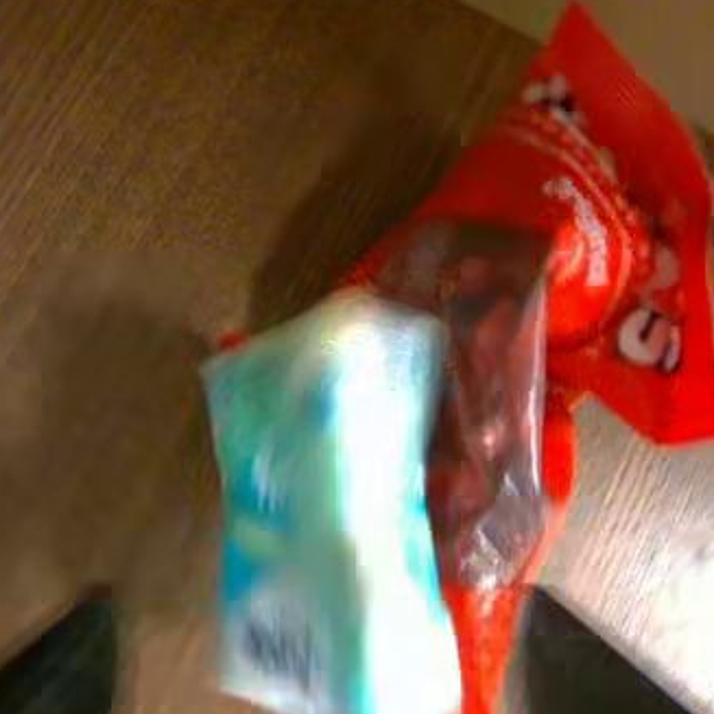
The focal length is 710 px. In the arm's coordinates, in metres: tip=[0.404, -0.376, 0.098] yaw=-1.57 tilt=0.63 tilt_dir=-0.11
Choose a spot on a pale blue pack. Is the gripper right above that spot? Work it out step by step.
Pale blue pack: pixel (326, 516)
Going straight down, the gripper lands at: (295, 584)
Gap right in the image: about 0.005 m
Gap up in the image: about 0.013 m
Image right, in the arm's axes = (cos(yaw), sin(yaw)) = (cos(-1.57), sin(-1.57)) = (0.001, -1.000)
Image up, in the arm's axes = (-sin(yaw), cos(yaw)) = (1.000, 0.001)
Move = gap right * image right + gap up * image up = 0.005 * (0.001, -1.000) + 0.013 * (1.000, 0.001) = (0.013, -0.005) m
Goal = tip + move = (0.404, -0.376) + (0.013, -0.005) = (0.417, -0.381) m
Length of the move = sqrt(0.013^2 + (-0.005)^2) = 0.014 m
Lined up (within 0.02 m)? 0.014 < 0.02, so yes
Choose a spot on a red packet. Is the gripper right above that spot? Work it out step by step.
Red packet: pixel (595, 300)
Going straight down, the gripper lands at: (295, 584)
Gap right in the image: about 0.070 m
Gap up in the image: about 0.063 m
Image right, in the arm's axes = (cos(yaw), sin(yaw)) = (cos(-1.57), sin(-1.57)) = (0.001, -1.000)
Image up, in the arm's axes = (-sin(yaw), cos(yaw)) = (1.000, 0.001)
Move = gap right * image right + gap up * image up = 0.070 * (0.001, -1.000) + 0.063 * (1.000, 0.001) = (0.063, -0.070) m
Goal = tip + move = (0.404, -0.376) + (0.063, -0.070) = (0.467, -0.446) m
Length of the move = sqrt(0.063^2 + (-0.070)^2) = 0.094 m
Lined up (within 0.02 m)? 0.094 >= 0.02, so no
